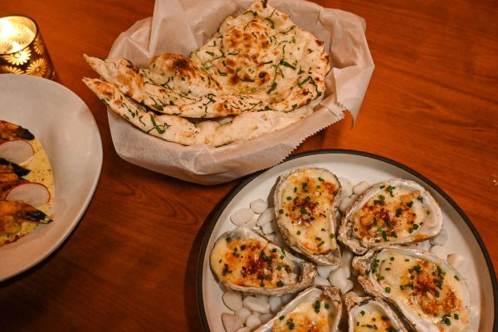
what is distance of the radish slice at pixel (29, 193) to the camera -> About 22.5 in.
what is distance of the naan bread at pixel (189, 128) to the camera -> About 23.5 in.
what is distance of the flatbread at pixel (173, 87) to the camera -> About 25.0 in.
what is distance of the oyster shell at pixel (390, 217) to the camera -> About 22.4 in.
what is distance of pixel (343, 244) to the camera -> About 22.1 in.
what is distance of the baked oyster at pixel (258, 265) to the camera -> About 21.6 in.
